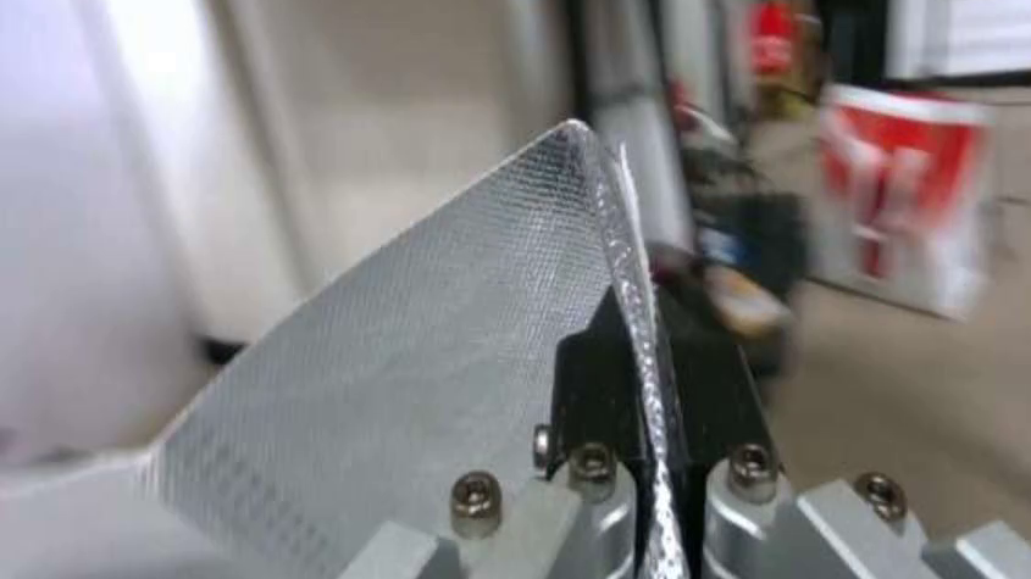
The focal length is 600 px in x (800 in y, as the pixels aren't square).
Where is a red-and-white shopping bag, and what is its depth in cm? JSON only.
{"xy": [904, 184], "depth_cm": 114.8}
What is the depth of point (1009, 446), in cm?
88.4
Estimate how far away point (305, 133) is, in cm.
112.2
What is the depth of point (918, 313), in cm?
121.6
